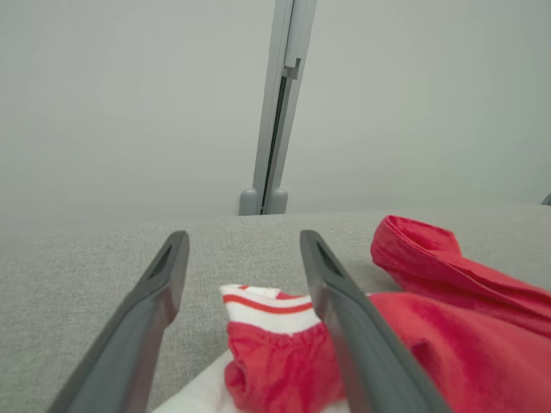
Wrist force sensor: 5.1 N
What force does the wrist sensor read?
The wrist force sensor reads 5.1 N.
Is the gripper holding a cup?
No, there is no cup in the gripper.
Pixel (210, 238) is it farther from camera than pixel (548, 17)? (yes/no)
No
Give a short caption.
Gripper above red and white cloth
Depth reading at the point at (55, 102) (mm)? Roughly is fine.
435 mm
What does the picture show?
Two dark gripper fingers reach over red and white fabric on a grey surface, with pale panels behind.
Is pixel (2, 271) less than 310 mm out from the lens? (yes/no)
Yes
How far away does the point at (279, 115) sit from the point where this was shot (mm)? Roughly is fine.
589 mm
